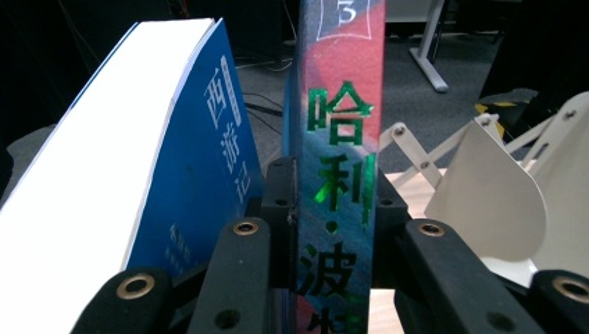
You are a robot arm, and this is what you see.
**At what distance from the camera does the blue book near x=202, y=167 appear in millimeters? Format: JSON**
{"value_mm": 131}

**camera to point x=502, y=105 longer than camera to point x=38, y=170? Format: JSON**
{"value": true}

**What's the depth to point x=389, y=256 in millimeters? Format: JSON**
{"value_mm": 81}

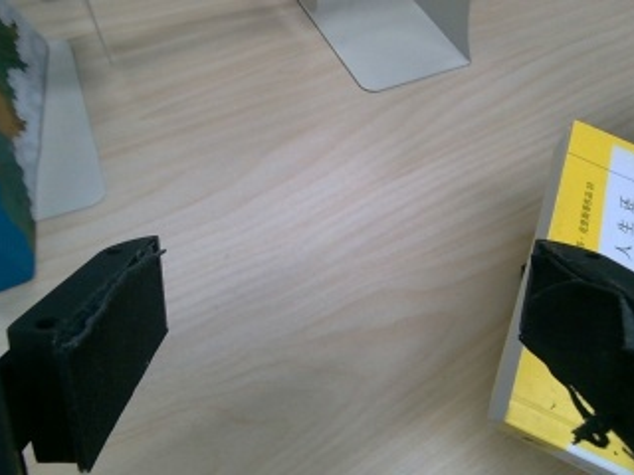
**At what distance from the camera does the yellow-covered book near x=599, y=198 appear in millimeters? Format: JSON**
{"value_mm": 185}

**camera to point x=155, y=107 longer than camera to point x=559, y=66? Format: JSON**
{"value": false}

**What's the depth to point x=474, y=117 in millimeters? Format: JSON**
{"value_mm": 279}

